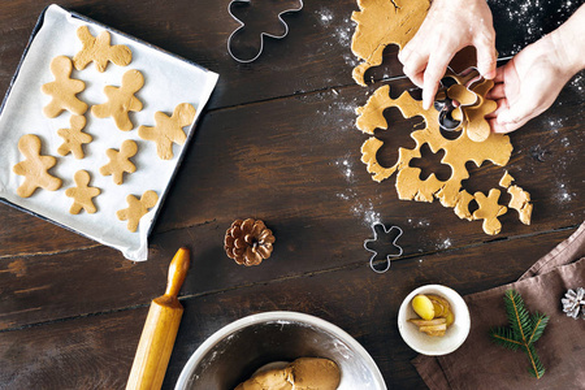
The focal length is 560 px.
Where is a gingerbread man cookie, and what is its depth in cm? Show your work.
Pixel: (34, 168)
Edges: (27, 134), (39, 187)
Size in pixels = √((39 - 27)² + (187 - 134)²) = 54 px
Physical size ≈ 7.3 cm
Distance from the camera = focal length × physical size / size in pixels = 560 × 7.3 / 54 = 75.7 cm
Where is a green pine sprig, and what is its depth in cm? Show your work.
Pixel: (521, 330)
Edges: (508, 290), (537, 378)
Size in pixels = √((537 - 508)² + (378 - 290)²) = 93 px
Physical size ≈ 12.5 cm
Distance from the camera = focal length × physical size / size in pixels = 560 × 12.5 / 93 = 75.3 cm
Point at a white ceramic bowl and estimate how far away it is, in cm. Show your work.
Pixel: (427, 339)
Edges: (399, 330), (468, 316)
Size in pixels = √((468 - 399)² + (330 - 316)²) = 70 px
Physical size ≈ 9.1 cm
Distance from the camera = focal length × physical size / size in pixels = 560 × 9.1 / 70 = 72.8 cm
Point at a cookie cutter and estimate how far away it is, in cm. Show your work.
Pixel: (449, 102)
Edges: (440, 126), (469, 66)
Size in pixels = √((469 - 440)² + (126 - 66)²) = 67 px
Physical size ≈ 9.0 cm
Distance from the camera = focal length × physical size / size in pixels = 560 × 9.0 / 67 = 75.2 cm
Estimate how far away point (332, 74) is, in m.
0.774
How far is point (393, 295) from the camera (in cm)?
77.3
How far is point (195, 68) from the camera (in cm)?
76.2
